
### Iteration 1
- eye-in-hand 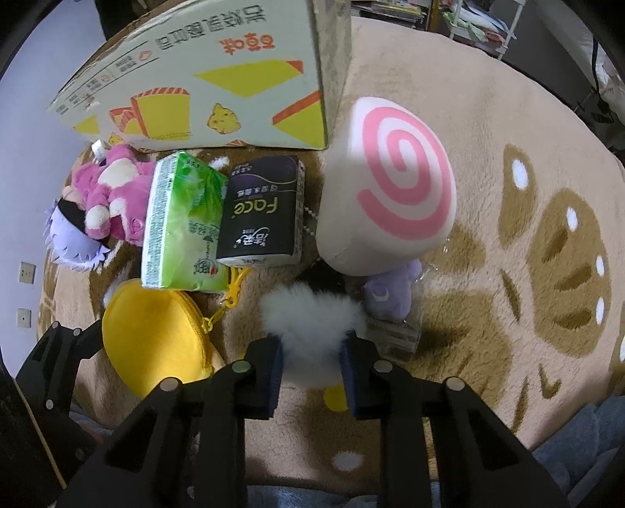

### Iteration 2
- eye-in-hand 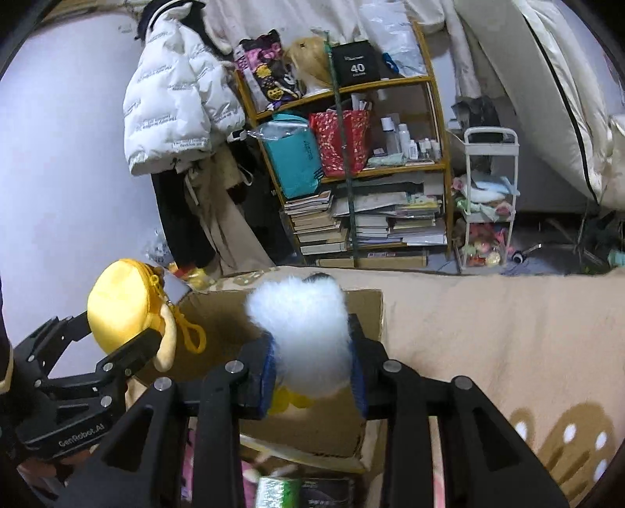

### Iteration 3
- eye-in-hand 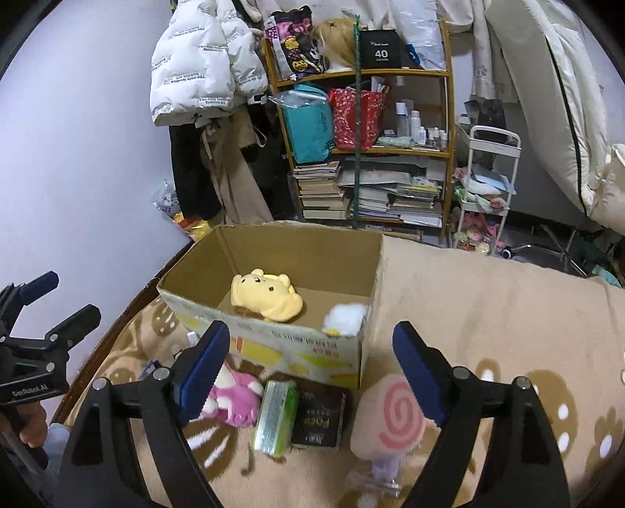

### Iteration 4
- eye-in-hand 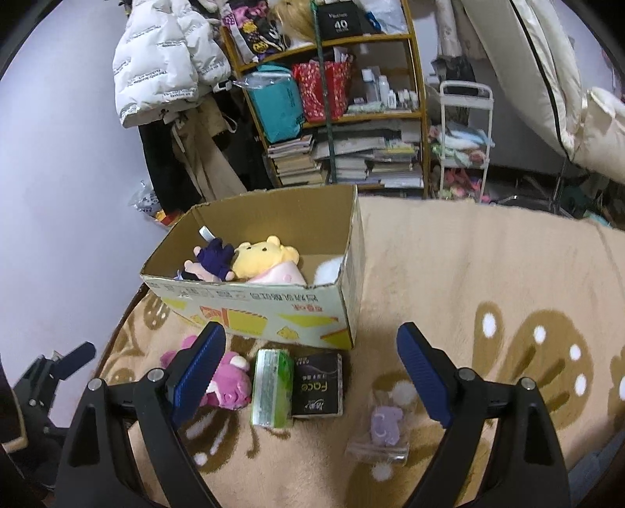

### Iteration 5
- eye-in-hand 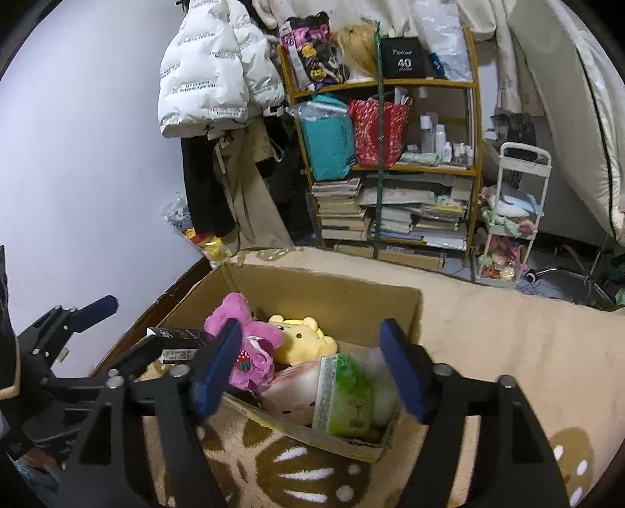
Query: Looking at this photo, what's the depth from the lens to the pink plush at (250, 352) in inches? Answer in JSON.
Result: {"answer_in": 7.5}
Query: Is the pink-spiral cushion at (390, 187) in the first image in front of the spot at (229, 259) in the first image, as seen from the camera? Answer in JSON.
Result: {"answer": true}
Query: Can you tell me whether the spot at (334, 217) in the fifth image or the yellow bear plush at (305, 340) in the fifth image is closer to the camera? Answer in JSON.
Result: {"answer": "yellow bear plush at (305, 340) in the fifth image"}
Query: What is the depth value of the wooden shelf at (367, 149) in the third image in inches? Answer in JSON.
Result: {"answer_in": 33.6}
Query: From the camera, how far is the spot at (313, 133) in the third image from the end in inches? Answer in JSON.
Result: {"answer_in": 33.1}
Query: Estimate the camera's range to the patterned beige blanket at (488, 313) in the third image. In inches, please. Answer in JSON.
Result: {"answer_in": 10.6}
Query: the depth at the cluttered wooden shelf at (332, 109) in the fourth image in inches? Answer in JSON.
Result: {"answer_in": 31.0}
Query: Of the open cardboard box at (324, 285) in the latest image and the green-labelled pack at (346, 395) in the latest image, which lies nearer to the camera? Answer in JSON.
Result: {"answer": "green-labelled pack"}
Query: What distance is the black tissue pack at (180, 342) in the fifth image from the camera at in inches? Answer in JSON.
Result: {"answer_in": 7.8}
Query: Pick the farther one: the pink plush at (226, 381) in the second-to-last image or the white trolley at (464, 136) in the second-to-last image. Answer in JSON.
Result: {"answer": "white trolley"}
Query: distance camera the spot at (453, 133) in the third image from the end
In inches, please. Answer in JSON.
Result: {"answer_in": 27.1}
